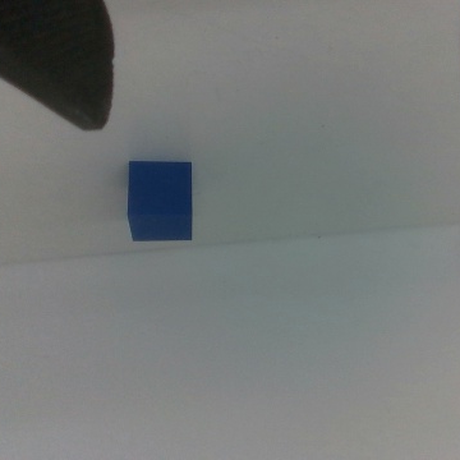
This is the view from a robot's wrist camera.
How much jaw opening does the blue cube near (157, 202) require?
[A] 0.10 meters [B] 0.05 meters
B
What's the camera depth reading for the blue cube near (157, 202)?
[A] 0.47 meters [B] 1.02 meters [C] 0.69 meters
A
